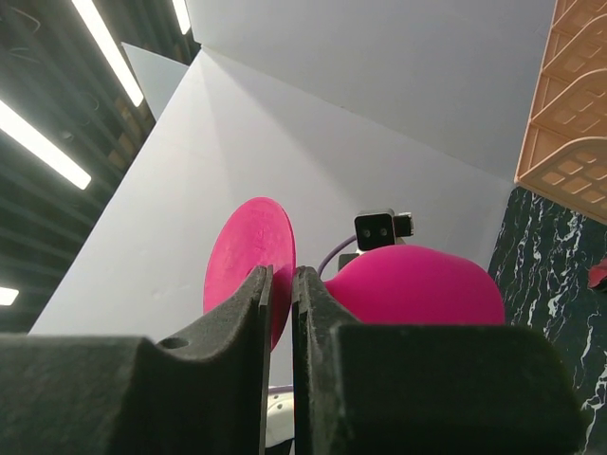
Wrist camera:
Q1. Is the camera more than 1000 mm away from pixel <487, 39>? (yes/no)
A1. No

Q2. Out of pixel <573, 107> and pixel <453, 300>, which is closer in?
A2. Pixel <453, 300>

Q3. distance from camera to pixel <246, 92>?
A3. About 1020 mm

Q4. How far is pixel <453, 300> to pixel <123, 85>?
A4. About 3103 mm

Q5. Let me know the depth of pixel <123, 85>.
A5. About 2710 mm

Q6. What distance is pixel <44, 216> from the camera at?
A6. About 2398 mm

Q7. Give me the direct distance from pixel <45, 90> to pixel <573, 107>.
A7. About 2599 mm

